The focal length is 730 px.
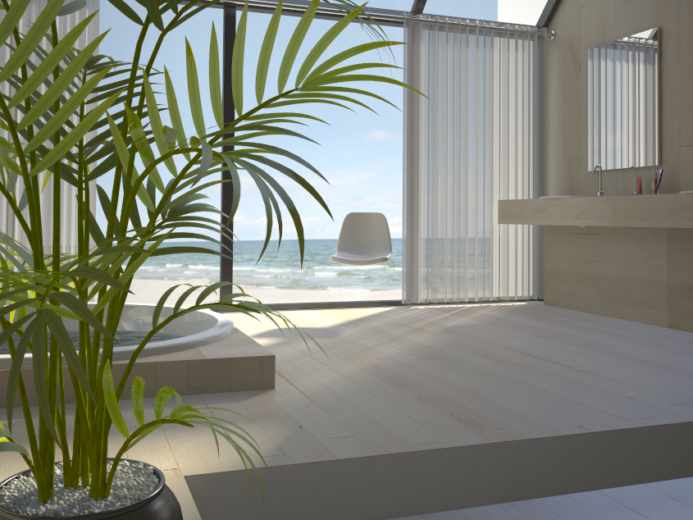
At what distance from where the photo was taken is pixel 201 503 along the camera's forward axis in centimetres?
183

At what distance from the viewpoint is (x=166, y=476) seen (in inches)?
71.4

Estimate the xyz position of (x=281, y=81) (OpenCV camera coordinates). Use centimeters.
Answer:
(-9, -26, 104)

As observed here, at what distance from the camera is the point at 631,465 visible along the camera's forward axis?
2.29 meters

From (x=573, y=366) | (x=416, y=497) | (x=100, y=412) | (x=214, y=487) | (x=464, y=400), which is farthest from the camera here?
(x=573, y=366)

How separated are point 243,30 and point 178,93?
47.1 feet

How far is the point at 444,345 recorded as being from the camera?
12.1 ft

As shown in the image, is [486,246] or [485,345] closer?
[485,345]

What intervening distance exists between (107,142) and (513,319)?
3.66 m

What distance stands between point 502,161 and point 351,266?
401 inches

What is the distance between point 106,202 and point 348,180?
14264mm

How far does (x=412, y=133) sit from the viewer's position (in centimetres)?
512

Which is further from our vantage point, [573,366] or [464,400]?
[573,366]

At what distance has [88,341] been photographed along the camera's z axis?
3.27 feet

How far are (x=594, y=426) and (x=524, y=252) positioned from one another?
3332 mm

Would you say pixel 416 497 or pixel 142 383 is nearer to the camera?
pixel 142 383

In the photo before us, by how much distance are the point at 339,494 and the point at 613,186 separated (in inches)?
145

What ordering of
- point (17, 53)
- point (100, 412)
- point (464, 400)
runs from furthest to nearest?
point (464, 400)
point (100, 412)
point (17, 53)

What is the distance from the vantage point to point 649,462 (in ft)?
7.61

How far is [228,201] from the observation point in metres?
4.82

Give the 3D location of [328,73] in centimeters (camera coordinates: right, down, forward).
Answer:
(-3, -27, 103)

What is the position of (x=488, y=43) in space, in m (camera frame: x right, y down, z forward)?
(1.06, -1.62, 5.33)

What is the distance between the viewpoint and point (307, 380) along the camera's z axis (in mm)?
2882
